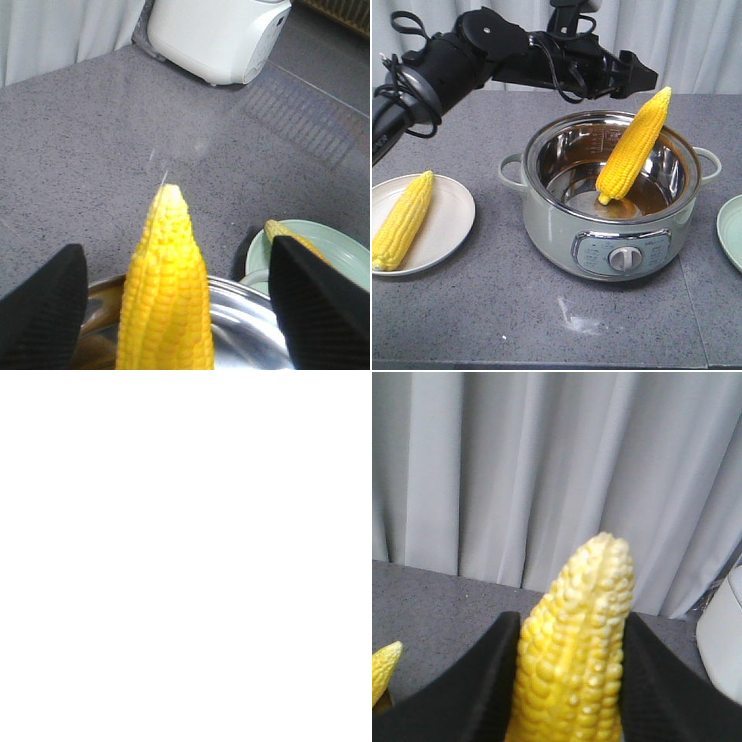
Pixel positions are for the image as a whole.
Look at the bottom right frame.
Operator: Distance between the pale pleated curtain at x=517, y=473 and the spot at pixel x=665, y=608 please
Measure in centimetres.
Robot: 38.2 centimetres
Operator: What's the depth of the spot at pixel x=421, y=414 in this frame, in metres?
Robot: 0.565 metres
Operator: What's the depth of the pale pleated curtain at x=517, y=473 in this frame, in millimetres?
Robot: 602 millimetres
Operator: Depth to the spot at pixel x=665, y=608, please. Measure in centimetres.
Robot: 73.6 centimetres
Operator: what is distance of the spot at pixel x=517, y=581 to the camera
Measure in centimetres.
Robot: 72.4 centimetres
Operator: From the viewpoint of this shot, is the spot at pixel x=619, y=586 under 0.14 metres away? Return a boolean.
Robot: True
